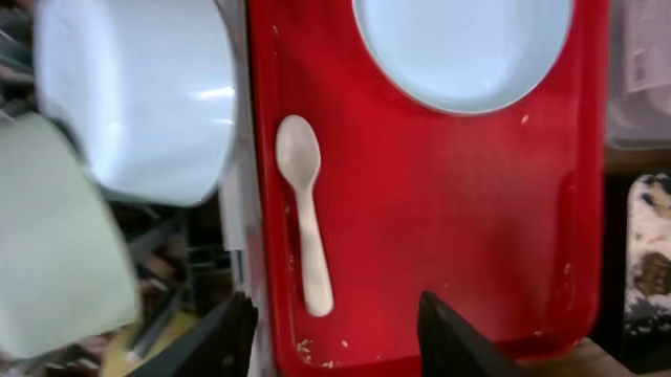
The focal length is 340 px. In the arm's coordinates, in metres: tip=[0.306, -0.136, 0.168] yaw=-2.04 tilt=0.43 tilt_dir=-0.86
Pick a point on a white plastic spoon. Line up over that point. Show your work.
White plastic spoon: at (307, 226)
Going straight down, the gripper lands at: (297, 219)
Offset right in the image: about 0.008 m
Offset up in the image: about -0.005 m
Image right, in the arm's axes = (cos(yaw), sin(yaw)) = (cos(-2.04), sin(-2.04)) = (-0.452, -0.892)
Image up, in the arm's axes = (-sin(yaw), cos(yaw)) = (0.892, -0.452)
Move = offset right * image right + offset up * image up = 0.008 * (-0.452, -0.892) + (-0.005) * (0.892, -0.452) = (-0.008, -0.005) m
Target = tip + move = (0.306, -0.136) + (-0.008, -0.005) = (0.298, -0.141) m
Distance to move = sqrt((-0.008)^2 + (-0.005)^2) = 0.009 m
Lined up to begin with (within 0.02 m)? 0.009 < 0.02, so yes
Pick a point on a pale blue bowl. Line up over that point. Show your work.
Pale blue bowl: at (143, 94)
Going straight down, the gripper lands at: (297, 219)
Offset right in the image: about -0.066 m
Offset up in the image: about 0.068 m
Image right, in the arm's axes = (cos(yaw), sin(yaw)) = (cos(-2.04), sin(-2.04)) = (-0.452, -0.892)
Image up, in the arm's axes = (-sin(yaw), cos(yaw)) = (0.892, -0.452)
Move = offset right * image right + offset up * image up = -0.066 * (-0.452, -0.892) + 0.068 * (0.892, -0.452) = (0.090, 0.028) m
Target = tip + move = (0.306, -0.136) + (0.090, 0.028) = (0.396, -0.108) m
Distance to move = sqrt(0.090^2 + 0.028^2) = 0.094 m
Lined up to begin with (within 0.02 m)? 0.094 >= 0.02, so no
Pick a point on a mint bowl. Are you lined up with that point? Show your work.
Mint bowl: at (58, 241)
Going straight down, the gripper lands at: (297, 219)
Offset right in the image: about -0.104 m
Offset up in the image: about 0.009 m (measured in the arm's xy plane; from this camera angle, the point appears below the landing spot)
Image right, in the arm's axes = (cos(yaw), sin(yaw)) = (cos(-2.04), sin(-2.04)) = (-0.452, -0.892)
Image up, in the arm's axes = (-sin(yaw), cos(yaw)) = (0.892, -0.452)
Move = offset right * image right + offset up * image up = -0.104 * (-0.452, -0.892) + 0.009 * (0.892, -0.452) = (0.055, 0.089) m
Target = tip + move = (0.306, -0.136) + (0.055, 0.089) = (0.361, -0.047) m
Distance to move = sqrt(0.055^2 + 0.089^2) = 0.105 m
Lined up (within 0.02 m)? 0.105 >= 0.02, so no
